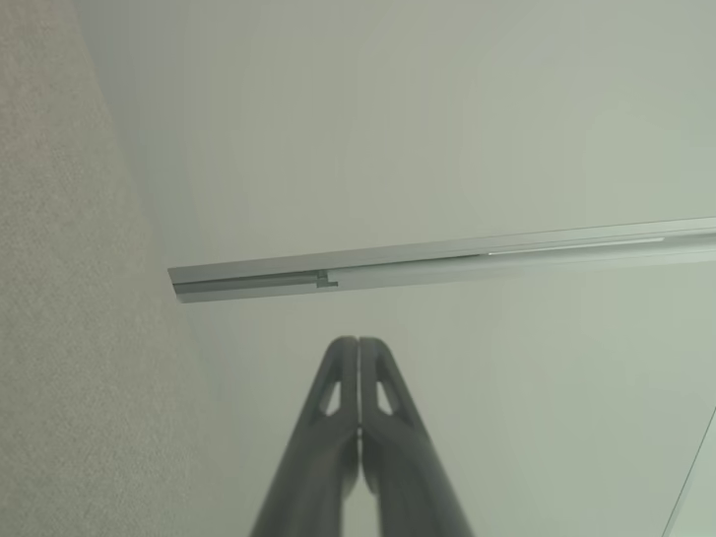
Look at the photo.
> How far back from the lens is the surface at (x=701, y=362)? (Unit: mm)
893 mm
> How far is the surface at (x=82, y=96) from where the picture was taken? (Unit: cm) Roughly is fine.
33 cm
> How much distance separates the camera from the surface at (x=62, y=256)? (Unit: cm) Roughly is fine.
27 cm
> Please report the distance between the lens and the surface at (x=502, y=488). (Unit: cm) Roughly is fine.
103 cm
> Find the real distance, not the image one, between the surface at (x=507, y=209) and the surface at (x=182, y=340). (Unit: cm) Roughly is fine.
53 cm
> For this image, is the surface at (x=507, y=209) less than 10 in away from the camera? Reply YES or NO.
NO
